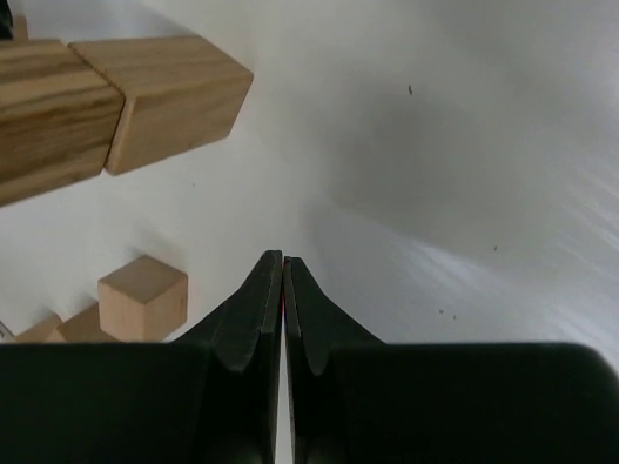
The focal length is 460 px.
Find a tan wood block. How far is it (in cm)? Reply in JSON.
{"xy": [183, 88], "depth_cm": 14.0}
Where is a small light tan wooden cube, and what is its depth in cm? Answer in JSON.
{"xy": [145, 294], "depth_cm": 20.7}
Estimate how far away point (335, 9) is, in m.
0.149
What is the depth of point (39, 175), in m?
0.115
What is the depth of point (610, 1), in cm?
11.4
